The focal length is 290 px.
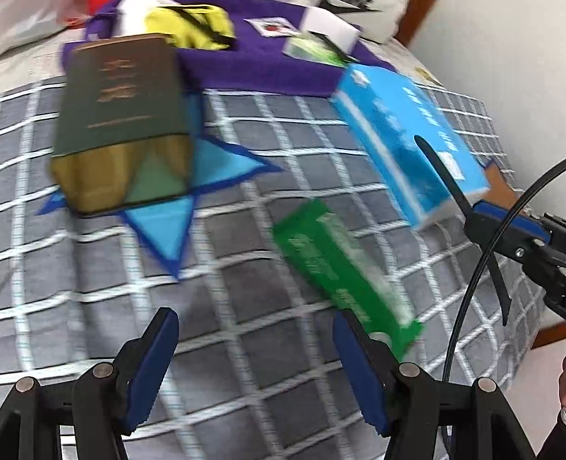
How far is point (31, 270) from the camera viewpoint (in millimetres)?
119

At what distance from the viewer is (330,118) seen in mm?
269

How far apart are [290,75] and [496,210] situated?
209 mm

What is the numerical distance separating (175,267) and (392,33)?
0.60 meters

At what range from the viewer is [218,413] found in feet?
0.41

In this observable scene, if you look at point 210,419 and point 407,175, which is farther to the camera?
point 407,175

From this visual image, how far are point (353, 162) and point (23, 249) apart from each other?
26.3cm

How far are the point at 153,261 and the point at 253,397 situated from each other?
96 mm

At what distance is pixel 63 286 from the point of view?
122 mm

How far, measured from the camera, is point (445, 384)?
7.0cm

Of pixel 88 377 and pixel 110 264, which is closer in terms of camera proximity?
pixel 88 377

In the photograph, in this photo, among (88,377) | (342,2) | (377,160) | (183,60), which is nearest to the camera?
(88,377)

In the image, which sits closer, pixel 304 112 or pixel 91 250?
pixel 91 250

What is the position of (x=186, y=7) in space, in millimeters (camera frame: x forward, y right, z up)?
(224, -94, 239)

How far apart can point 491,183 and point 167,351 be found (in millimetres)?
450

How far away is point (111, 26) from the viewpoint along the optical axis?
0.684 ft

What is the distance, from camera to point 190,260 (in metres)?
0.16

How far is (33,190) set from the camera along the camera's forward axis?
0.14 meters

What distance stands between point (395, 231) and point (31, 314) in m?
0.26

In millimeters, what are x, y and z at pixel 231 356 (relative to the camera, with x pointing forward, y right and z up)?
(143, -27, -69)

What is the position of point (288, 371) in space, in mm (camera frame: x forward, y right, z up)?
(149, 5, -80)

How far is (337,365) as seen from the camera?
0.525ft

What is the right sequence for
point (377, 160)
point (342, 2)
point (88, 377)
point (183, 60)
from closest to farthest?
point (88, 377)
point (183, 60)
point (377, 160)
point (342, 2)
